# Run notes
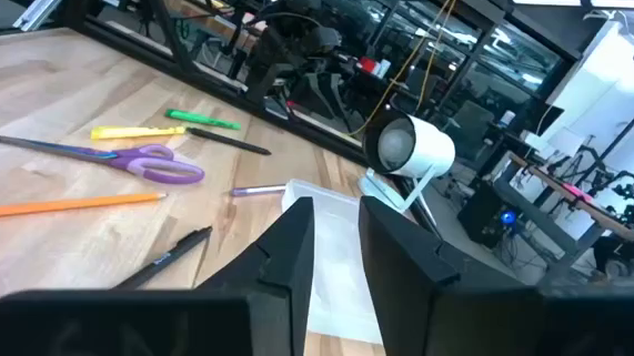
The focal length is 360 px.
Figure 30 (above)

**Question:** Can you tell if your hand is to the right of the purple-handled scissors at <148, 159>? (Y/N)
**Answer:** Y

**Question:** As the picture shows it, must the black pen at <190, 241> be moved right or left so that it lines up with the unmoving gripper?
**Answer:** right

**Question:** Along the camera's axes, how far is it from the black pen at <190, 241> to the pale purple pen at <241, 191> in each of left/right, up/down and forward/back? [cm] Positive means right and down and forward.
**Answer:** (+2.2, -3.3, +12.8)

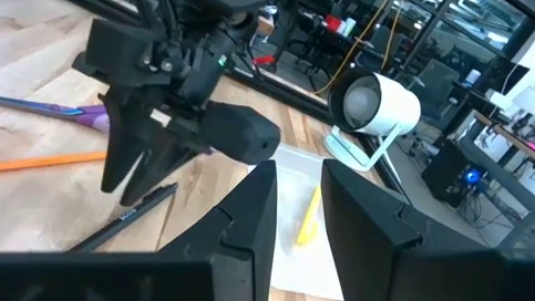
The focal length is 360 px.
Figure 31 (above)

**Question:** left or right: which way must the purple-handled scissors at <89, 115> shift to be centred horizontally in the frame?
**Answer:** right

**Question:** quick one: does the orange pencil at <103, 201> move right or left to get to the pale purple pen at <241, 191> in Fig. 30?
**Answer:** right

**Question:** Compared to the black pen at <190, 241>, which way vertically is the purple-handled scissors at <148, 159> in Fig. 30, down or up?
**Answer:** up

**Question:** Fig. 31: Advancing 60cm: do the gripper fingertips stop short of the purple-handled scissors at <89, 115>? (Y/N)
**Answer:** N

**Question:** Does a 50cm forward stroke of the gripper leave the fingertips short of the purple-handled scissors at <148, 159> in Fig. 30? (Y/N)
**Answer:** N

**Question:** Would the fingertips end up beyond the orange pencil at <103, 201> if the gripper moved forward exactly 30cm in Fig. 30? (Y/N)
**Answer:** Y

